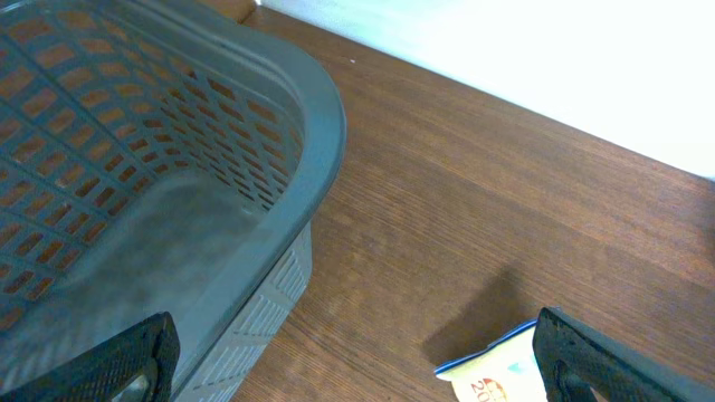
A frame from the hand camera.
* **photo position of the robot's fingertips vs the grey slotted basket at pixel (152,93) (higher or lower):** lower
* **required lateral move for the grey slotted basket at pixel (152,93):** left
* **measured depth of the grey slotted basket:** 33.6 cm
